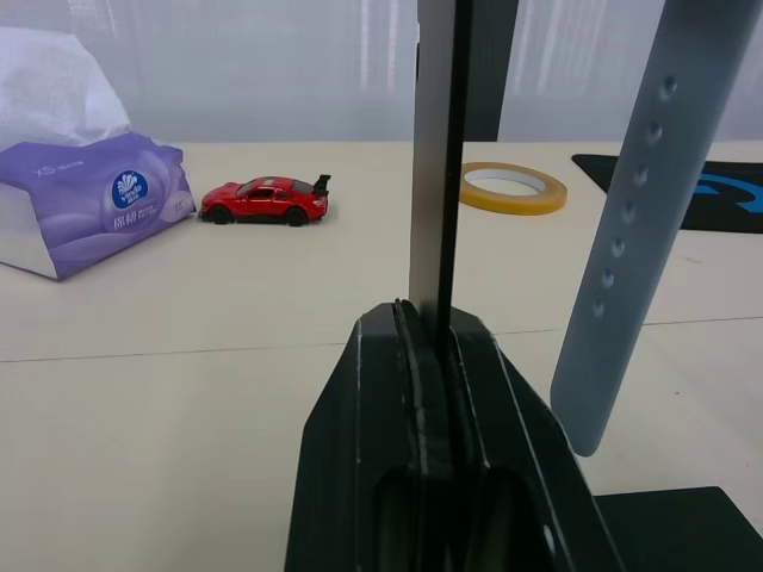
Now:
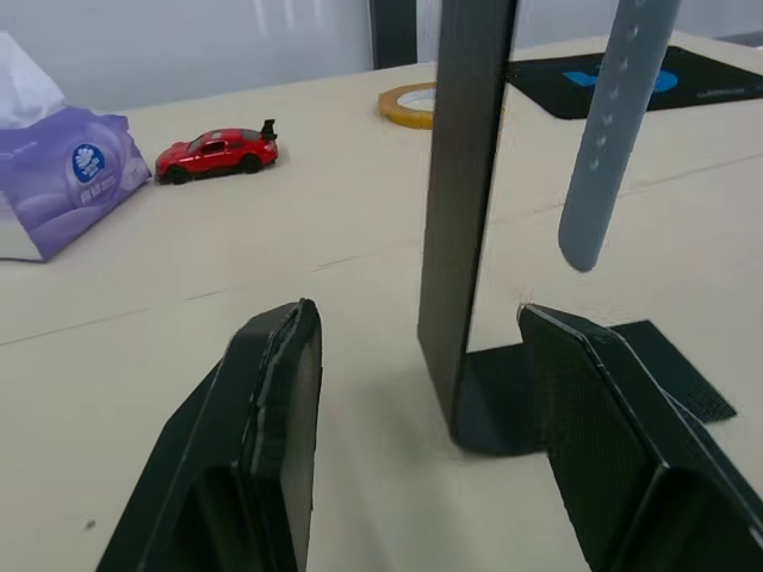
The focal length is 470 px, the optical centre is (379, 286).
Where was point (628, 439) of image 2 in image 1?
on the gripper
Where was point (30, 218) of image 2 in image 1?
[54, 235]
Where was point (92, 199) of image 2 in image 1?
[125, 226]
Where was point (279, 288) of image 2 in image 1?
[281, 364]
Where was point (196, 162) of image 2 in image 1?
[241, 205]
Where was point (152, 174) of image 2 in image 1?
[196, 210]
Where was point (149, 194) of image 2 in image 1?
[188, 229]
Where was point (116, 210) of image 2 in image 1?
[149, 240]
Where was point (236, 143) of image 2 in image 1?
[285, 193]
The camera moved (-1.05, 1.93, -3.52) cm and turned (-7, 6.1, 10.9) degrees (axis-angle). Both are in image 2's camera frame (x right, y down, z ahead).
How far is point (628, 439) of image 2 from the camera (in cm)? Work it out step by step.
In image 1: it moves with the camera, so can't triangulate
Depth ≈ 6.0 cm
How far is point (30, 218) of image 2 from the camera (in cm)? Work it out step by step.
In image 1: (54, 235)
Lens distortion: small
Corrected for the turn = (54, 235) rotated by (7, -6.1, -10.9) degrees = (-41, 244)
Shift in x = -41 − 30 = -71 px
Pixels from centre = -41 − 379 = -420 px
Depth = (focal length × move right − pixels from centre × move ahead) ÷ shift = (470 × (-1.05) − (-420) × (-3.52)) ÷ (-71) = (-493.5 − 1478.4) ÷ (-71) = -1971.9 ÷ (-71) = 27.8 cm
